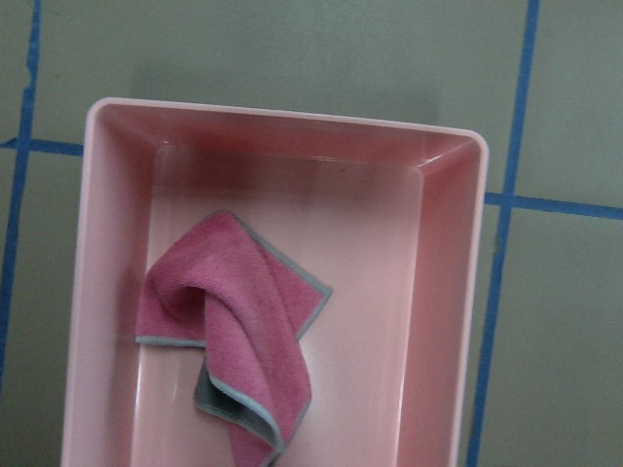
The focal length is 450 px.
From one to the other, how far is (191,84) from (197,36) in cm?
3.9

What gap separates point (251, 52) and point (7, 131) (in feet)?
0.687

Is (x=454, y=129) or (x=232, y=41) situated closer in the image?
(x=454, y=129)

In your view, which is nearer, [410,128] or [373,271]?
[410,128]

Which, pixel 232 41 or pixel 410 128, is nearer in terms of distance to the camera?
pixel 410 128

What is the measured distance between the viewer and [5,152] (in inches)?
14.38

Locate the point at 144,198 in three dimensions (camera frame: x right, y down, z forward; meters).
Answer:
(-0.133, -0.026, 0.355)

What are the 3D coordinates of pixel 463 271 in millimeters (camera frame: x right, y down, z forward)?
(97, 26, 289)

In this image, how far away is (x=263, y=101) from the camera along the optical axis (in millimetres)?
374

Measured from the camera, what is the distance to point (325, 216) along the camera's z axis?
1.235 ft

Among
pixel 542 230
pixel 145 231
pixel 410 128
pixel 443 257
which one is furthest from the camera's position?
pixel 542 230

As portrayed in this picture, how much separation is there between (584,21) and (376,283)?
28.8 cm

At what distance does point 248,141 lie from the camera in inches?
13.33

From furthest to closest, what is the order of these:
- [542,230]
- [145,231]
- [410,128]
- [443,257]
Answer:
1. [542,230]
2. [145,231]
3. [443,257]
4. [410,128]

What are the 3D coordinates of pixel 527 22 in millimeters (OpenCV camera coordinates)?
(183, -179, 383)

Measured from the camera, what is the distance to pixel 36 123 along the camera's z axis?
366 millimetres

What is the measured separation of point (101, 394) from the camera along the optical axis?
0.312 m

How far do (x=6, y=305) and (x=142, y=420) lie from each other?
0.482 ft

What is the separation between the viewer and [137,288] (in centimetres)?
36.0

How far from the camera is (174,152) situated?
0.368 meters

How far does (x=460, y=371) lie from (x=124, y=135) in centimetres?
27.1

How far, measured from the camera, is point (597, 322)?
0.392m

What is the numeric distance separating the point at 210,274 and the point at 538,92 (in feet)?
1.024
